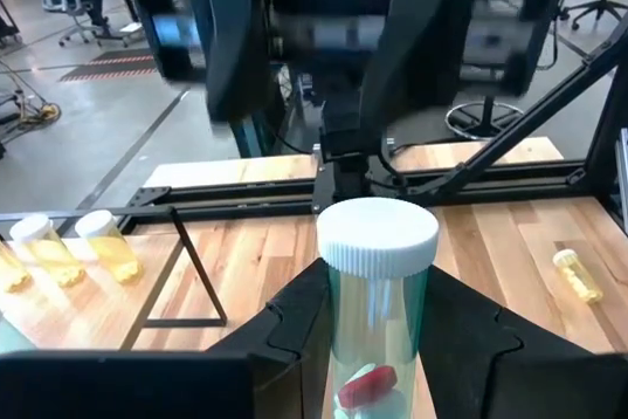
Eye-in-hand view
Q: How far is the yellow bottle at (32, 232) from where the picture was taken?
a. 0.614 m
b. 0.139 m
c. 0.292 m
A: c
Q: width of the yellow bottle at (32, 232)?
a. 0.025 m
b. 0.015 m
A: a
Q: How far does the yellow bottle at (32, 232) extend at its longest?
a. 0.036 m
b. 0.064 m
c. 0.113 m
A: b
